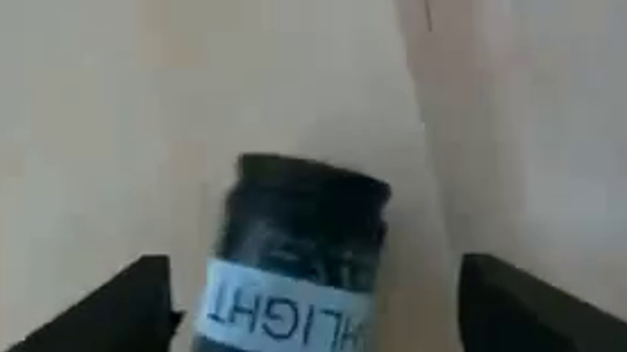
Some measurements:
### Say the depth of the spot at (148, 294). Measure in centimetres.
9.0

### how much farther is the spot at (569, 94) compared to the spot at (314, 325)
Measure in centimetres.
2.6

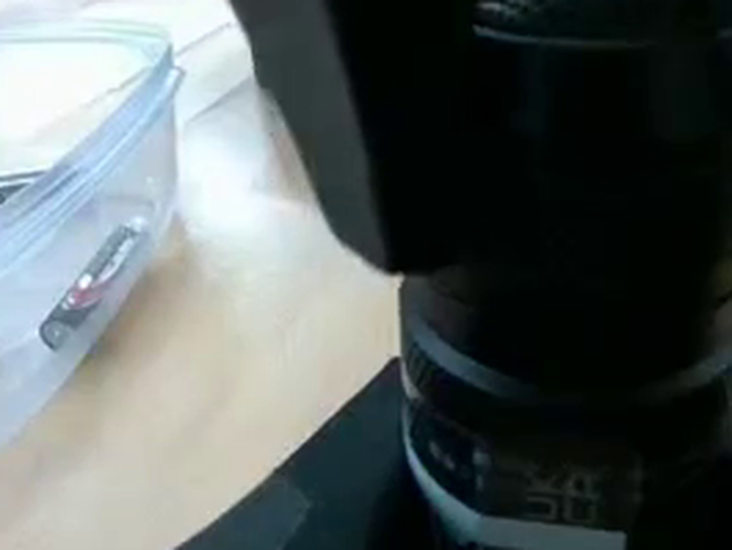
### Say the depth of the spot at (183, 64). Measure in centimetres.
36.5

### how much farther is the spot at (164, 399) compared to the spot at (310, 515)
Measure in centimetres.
12.5

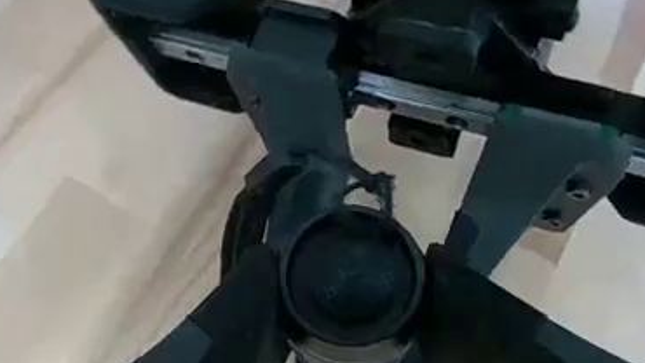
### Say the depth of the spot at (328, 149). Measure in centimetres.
14.3

